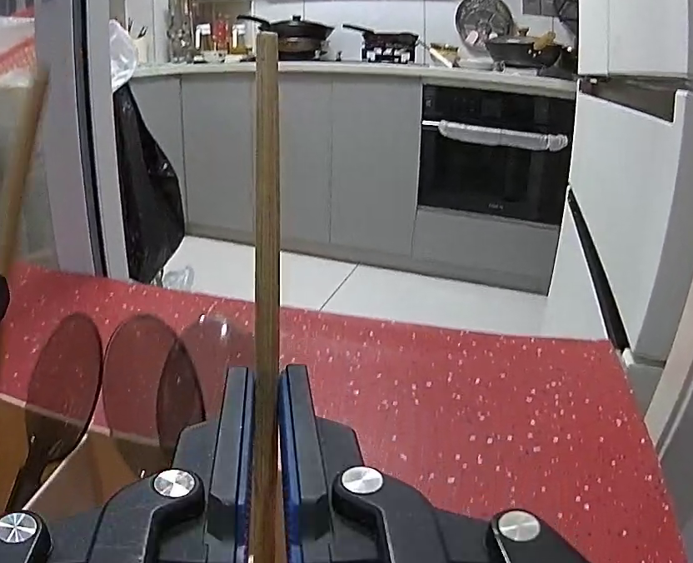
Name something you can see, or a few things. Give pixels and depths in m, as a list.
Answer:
- translucent brown utensil holder [76, 485]: 0.135 m

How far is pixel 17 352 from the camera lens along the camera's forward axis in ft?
1.29

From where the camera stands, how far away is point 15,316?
1.493 feet

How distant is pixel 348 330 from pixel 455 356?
103 mm

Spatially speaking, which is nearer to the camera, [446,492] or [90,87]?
[446,492]

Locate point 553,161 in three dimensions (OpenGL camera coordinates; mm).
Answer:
(736, 404, -1661)

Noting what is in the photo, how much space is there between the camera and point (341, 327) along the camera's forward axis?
48.1 centimetres

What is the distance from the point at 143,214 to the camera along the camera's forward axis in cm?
89.8

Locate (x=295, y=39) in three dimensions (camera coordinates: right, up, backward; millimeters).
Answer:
(-189, 1007, -1968)

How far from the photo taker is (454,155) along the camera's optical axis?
5.794 feet

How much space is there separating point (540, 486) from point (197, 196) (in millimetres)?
2099

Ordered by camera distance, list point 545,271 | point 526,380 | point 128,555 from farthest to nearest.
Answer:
point 545,271
point 526,380
point 128,555

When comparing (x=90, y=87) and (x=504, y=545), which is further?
(x=90, y=87)

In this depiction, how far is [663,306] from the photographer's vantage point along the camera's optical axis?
1.472 ft

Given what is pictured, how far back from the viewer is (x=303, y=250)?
6.942 feet

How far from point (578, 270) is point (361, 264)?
1192 millimetres

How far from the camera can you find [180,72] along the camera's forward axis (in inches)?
77.40

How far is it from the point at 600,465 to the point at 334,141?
1723 millimetres
